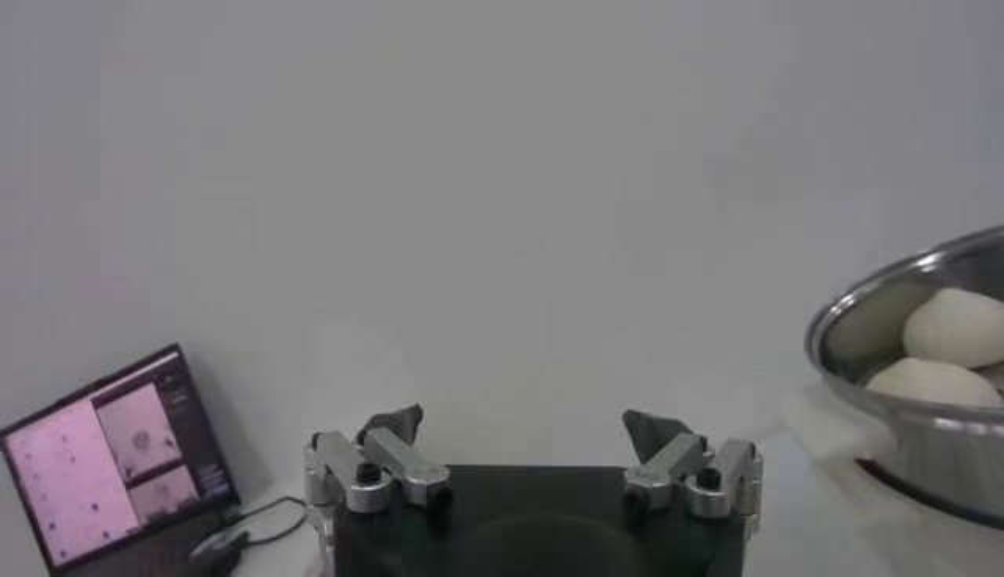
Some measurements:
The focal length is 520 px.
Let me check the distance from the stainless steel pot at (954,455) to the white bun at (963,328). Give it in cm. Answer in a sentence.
That's roughly 18.2 centimetres.
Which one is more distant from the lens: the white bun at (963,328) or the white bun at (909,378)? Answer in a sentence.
The white bun at (963,328) is the more distant one.
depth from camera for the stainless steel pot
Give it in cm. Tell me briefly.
Close to 28.0 centimetres.
